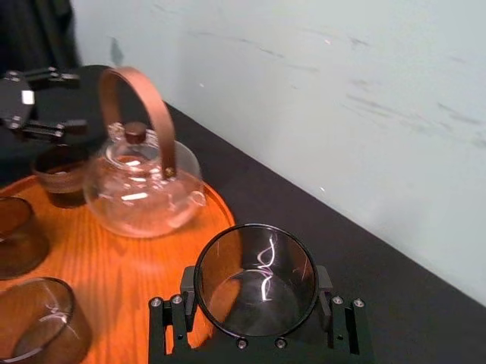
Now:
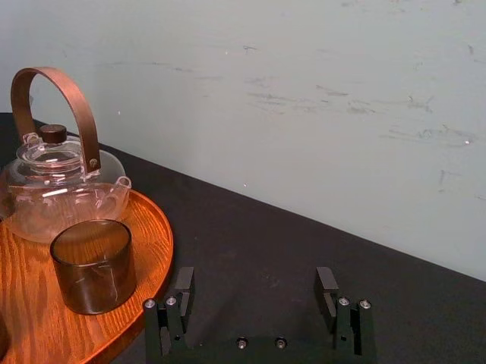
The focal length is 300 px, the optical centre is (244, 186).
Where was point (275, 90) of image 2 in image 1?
[381, 98]
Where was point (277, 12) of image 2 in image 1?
[407, 0]
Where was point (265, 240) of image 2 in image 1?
[335, 265]
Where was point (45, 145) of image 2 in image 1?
[127, 142]
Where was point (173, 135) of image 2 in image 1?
[253, 120]
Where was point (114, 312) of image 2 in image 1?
hidden
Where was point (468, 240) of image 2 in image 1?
out of view
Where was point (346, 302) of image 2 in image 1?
on the gripper
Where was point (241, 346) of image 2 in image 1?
on the gripper
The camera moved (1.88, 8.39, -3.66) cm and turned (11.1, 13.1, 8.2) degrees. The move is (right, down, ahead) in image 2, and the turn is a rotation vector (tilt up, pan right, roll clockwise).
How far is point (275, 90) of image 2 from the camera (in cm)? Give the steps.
In image 1: (381, 98)
Lens distortion: small
Without the rotation = (381, 98) rotated by (-11.1, -13.1, -8.2) degrees = (293, 150)
Disparity in y = 150 - 90 = 60 px
Pixels from centre = 150 - 186 = -36 px
Depth = (focal length * move down - pixels from centre * move ahead) / disparity = (300 * 8.39 - (-36) * (-3.66)) / 60 = (2517 - 131.76) / 60 = 2385.24 / 60 = 39.8 cm
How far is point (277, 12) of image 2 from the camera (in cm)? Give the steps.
In image 1: (407, 0)
Lens distortion: small
Without the rotation = (407, 0) rotated by (-11.1, -13.1, -8.2) degrees = (297, 70)
Disparity in y = 70 - 12 = 58 px
Pixels from centre = 70 - 186 = -116 px
Depth = (focal length * move down - pixels from centre * move ahead) / disparity = (300 * 8.39 - (-116) * (-3.66)) / 58 = (2517 - 424.56) / 58 = 2092.44 / 58 = 36.1 cm
